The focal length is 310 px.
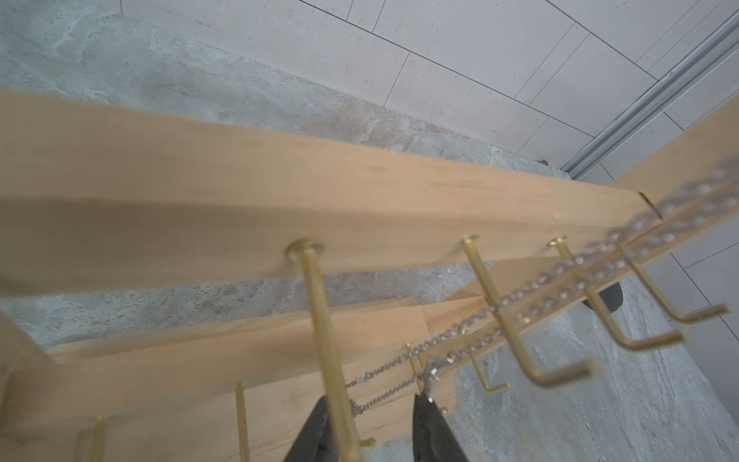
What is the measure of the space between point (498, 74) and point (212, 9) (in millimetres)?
396

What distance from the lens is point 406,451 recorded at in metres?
0.21

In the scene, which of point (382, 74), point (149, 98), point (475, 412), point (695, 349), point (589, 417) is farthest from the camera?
point (695, 349)

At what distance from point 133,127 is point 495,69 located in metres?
0.53

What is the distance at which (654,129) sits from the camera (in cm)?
54.0

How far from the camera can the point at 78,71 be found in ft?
0.83

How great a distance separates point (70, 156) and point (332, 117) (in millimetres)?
339

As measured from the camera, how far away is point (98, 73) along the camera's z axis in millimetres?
258

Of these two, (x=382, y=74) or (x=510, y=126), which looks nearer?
(x=382, y=74)

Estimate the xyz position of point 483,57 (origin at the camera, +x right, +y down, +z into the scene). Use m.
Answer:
(0.168, -0.238, 0.450)

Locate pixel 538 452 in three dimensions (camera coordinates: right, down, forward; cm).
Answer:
(13.7, 16.7, 25.1)

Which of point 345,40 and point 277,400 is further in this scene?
point 345,40

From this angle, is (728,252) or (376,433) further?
(728,252)

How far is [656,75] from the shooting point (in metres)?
0.51

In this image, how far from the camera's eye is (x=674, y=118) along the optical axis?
518 millimetres

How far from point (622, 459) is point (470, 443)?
178mm

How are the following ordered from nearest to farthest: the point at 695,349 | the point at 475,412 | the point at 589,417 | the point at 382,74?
the point at 475,412 < the point at 589,417 < the point at 382,74 < the point at 695,349

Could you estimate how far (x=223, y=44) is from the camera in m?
0.35

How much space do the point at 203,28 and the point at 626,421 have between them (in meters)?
0.60

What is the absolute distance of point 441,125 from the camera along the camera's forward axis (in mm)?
481

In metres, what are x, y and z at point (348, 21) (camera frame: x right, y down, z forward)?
(-0.026, -0.250, 0.395)

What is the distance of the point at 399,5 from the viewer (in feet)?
1.27

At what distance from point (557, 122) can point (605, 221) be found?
57.1cm
